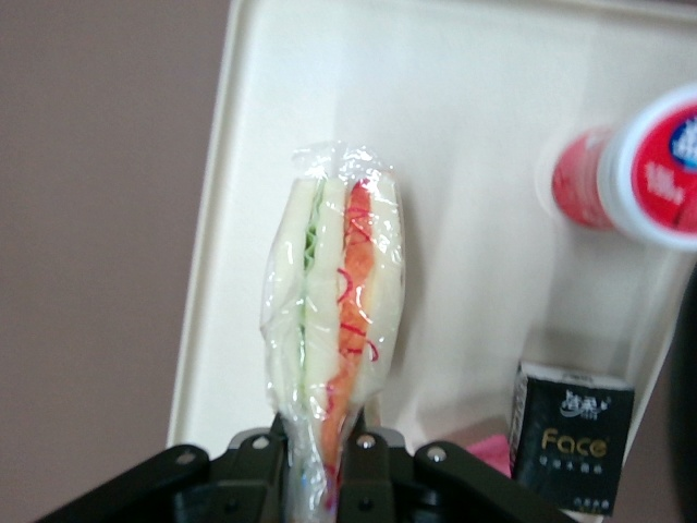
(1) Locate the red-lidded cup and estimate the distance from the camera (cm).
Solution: (643, 175), 14.2 centimeters
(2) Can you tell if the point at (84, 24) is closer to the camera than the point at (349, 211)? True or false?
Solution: False
